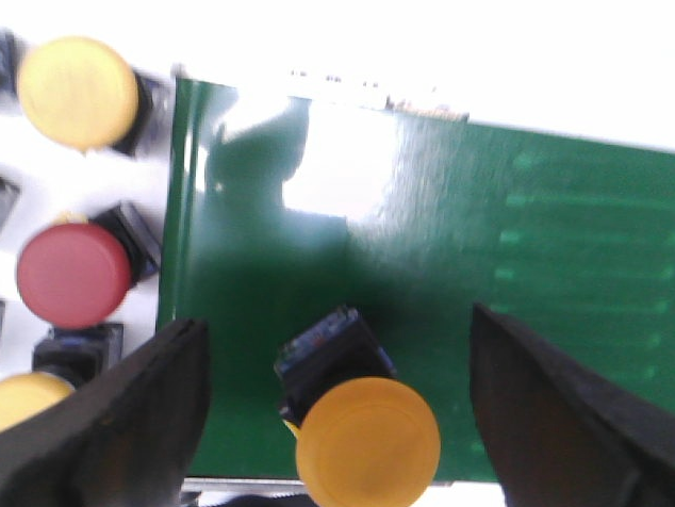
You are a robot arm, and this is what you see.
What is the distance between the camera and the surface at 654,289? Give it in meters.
0.227 meters
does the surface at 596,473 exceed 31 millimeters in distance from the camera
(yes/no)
yes
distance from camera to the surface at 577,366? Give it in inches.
3.6 inches
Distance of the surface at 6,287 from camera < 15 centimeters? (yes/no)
no
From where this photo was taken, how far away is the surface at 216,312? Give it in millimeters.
201 millimeters
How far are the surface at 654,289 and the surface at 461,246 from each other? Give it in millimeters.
89 millimeters
